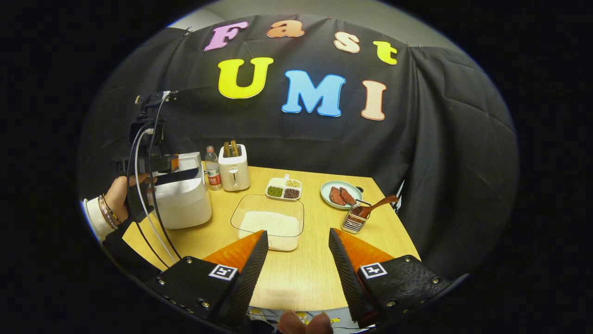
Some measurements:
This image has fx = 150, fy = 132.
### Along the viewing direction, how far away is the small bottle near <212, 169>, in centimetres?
Somewhere near 52.3 centimetres.

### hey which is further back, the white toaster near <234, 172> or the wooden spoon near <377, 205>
The white toaster is the farther one.

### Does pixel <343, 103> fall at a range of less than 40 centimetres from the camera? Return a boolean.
False

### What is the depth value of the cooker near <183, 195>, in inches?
11.4 inches or so.

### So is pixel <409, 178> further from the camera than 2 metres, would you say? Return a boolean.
False

